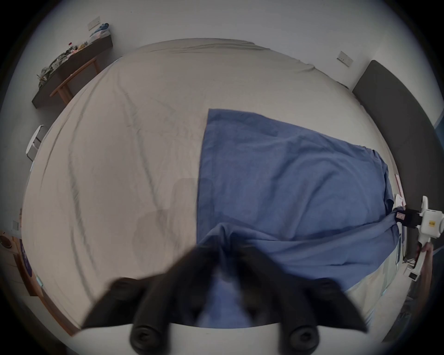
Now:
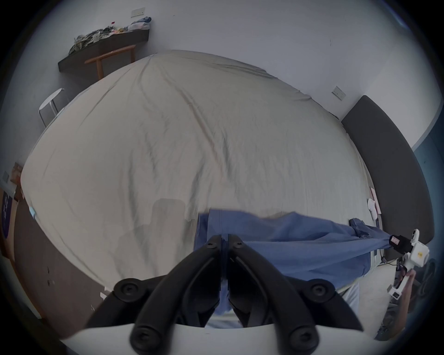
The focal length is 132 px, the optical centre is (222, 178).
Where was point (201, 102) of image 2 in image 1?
[140, 124]
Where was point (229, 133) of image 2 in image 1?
[182, 189]
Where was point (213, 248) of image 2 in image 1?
on the gripper
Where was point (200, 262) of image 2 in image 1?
on the gripper
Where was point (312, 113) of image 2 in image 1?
[323, 88]
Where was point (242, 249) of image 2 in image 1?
on the gripper
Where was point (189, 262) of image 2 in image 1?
on the gripper
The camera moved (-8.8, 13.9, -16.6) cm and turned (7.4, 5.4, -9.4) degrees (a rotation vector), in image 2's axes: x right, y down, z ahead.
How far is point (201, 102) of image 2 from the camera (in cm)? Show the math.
Same point in image 1: (140, 124)
Lens distortion: too large to triangulate
Estimated depth ≈ 36.4 cm
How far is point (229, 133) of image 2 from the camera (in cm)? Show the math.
Same point in image 1: (182, 189)
Lens distortion: small
With the camera's turn undone = (182, 189) rotated by (-7.4, -5.4, 9.4) degrees = (164, 199)
Shift in y = 199 - 133 = 66 px
Pixels from centre = 199 - 178 = 21 px
Depth = (focal length * move down - pixels from centre * move ahead) / shift = (132 * 13.9 - 21 * (-16.6)) / 66 = (1834.8 - (-348.6)) / 66 = 2183.4 / 66 = 33.1 cm
